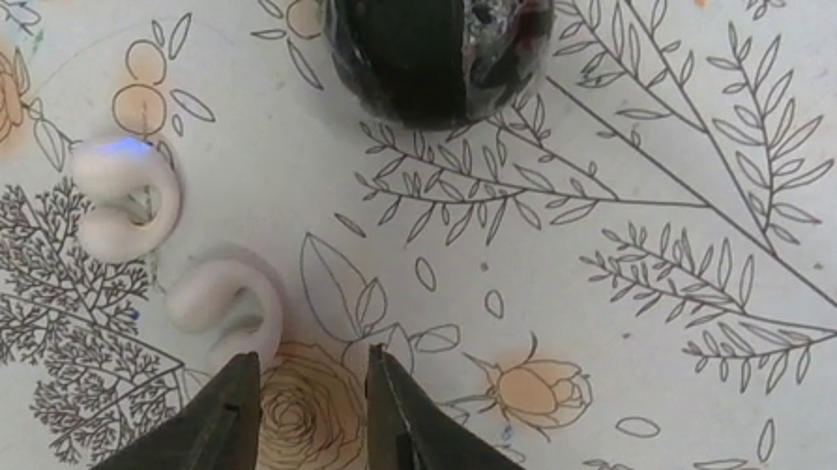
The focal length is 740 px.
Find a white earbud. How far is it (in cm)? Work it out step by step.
Pixel: (117, 169)
Edge pixels: (119, 137), (135, 258)
Apparent size = √((135 - 119)² + (258 - 137)²) = 122 px
Physical size ≈ 2.7 cm
Distance = focal length · physical size / apparent size = 740 · 2.7 / 122 = 16.4 cm
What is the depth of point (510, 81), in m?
0.121
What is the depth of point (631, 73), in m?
0.135
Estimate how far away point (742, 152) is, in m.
0.134
